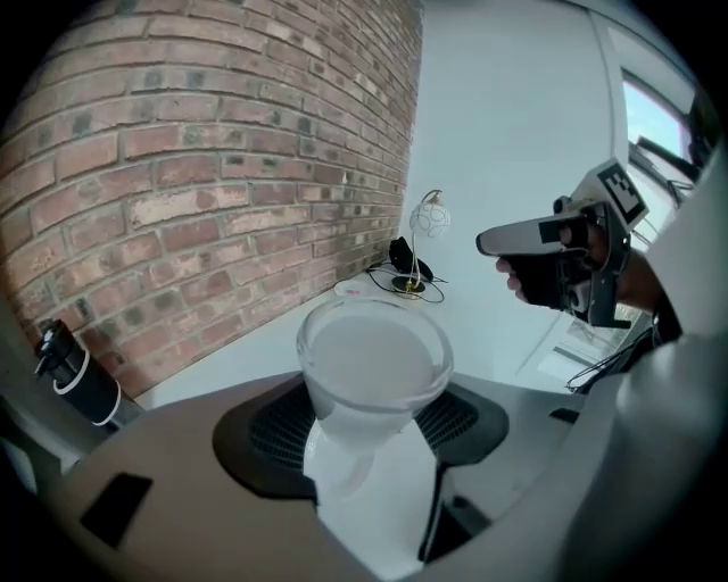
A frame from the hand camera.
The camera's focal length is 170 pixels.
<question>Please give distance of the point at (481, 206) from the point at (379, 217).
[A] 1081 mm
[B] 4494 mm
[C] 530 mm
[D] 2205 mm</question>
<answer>[C]</answer>
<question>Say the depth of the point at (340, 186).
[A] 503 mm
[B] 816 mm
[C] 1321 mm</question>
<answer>[A]</answer>
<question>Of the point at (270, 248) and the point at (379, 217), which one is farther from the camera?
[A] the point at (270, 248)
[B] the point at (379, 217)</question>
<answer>[B]</answer>
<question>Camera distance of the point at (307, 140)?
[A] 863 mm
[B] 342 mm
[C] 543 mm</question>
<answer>[B]</answer>
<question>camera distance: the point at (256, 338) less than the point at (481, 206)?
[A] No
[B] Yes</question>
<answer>[B]</answer>
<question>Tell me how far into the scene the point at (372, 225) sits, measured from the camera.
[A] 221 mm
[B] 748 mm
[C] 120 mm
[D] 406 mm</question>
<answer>[B]</answer>
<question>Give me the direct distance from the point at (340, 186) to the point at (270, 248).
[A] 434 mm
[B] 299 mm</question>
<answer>[B]</answer>
